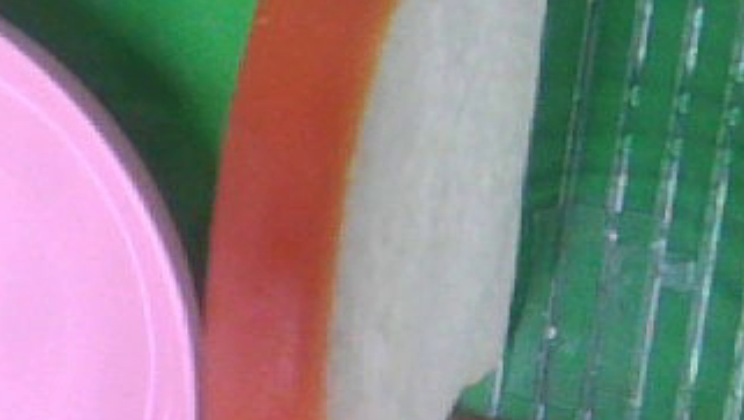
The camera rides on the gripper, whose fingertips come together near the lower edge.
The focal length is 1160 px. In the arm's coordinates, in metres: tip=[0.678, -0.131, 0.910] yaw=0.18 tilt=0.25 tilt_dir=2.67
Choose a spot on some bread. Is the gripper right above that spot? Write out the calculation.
Bread: pixel (395, 205)
Where the gripper would land: (334, 296)
Error right in the picture ≈ 0.006 m
Error up in the picture ≈ 0.007 m
Picture right, in the arm's axes = (cos(yaw), sin(yaw)) = (cos(0.18), sin(0.18)) = (0.984, 0.179)
Picture up, in the arm's axes = (-sin(yaw), cos(yaw)) = (-0.179, 0.984)
Move = error right × picture right + error up × picture up = 0.006 × (0.984, 0.179) + 0.007 × (-0.179, 0.984) = (0.005, 0.008) m
Goal = tip + move = (0.678, -0.131) + (0.005, 0.008) = (0.683, -0.123) m
Length of the move = √(0.005² + 0.008²) = 0.009 m
Lined up (within 0.02 m)? 0.009 < 0.02, so yes
